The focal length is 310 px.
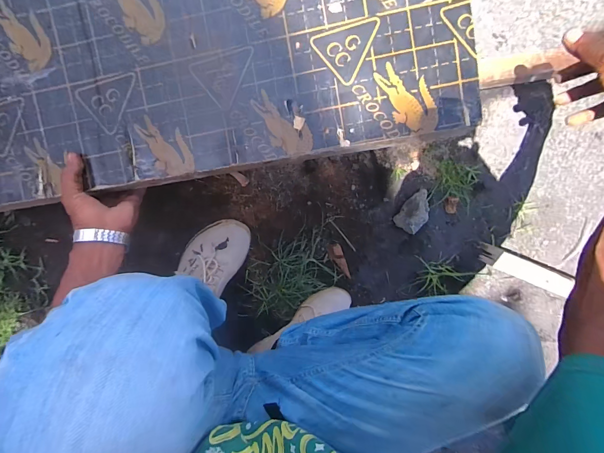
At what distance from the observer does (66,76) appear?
0.453 meters

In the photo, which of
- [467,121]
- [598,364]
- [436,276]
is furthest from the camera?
[436,276]

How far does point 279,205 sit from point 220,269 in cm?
18.9

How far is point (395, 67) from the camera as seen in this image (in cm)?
41.5

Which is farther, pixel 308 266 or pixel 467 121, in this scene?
pixel 308 266

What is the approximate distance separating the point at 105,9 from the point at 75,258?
35.9cm

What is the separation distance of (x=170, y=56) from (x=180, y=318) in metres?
0.393

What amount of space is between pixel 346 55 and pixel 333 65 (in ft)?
0.072

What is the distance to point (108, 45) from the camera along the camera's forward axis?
17.42 inches

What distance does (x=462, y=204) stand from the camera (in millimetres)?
704

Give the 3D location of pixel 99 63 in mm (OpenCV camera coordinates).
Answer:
(-296, -239, 447)

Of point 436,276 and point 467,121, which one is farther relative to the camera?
point 436,276

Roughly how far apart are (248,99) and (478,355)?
42.4 centimetres

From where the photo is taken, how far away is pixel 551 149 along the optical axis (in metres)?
0.731

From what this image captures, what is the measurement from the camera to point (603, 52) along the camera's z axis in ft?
1.143

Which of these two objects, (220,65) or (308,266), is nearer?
(220,65)

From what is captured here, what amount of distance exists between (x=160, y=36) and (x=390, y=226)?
57.8cm

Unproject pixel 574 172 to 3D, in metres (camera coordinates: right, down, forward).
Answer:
(0.662, -0.132, 0.741)

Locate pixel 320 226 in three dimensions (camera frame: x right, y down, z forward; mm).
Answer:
(43, 1, 714)

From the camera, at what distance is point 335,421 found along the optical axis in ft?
1.292

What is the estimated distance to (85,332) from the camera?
0.582 ft

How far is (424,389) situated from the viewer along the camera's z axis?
34.5 centimetres

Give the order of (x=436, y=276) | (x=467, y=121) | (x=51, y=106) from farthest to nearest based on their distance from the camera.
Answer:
(x=436, y=276)
(x=51, y=106)
(x=467, y=121)
